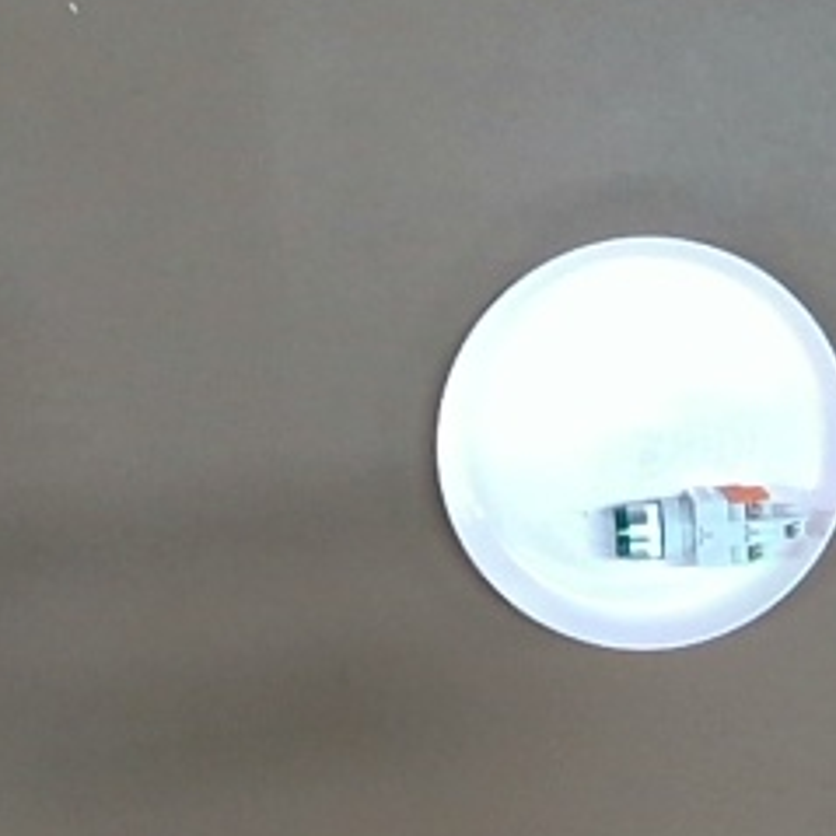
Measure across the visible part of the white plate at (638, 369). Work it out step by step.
True span ≈ 18.4 cm
Edge pixels: (645, 239), (645, 648)
Span in the image = 648 - 239 = 409 px
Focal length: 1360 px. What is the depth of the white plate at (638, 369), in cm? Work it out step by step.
Distance from the camera = focal length × true span / span in the image = 1360 × 18.4 / 409 = 61.2 cm
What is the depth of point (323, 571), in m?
0.632
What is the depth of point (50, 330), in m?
0.621
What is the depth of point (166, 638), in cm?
63.8
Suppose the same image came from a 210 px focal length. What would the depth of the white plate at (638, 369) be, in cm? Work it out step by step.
Distance from the camera = focal length × true span / span in the image = 210 × 18.4 / 409 = 9.4 cm
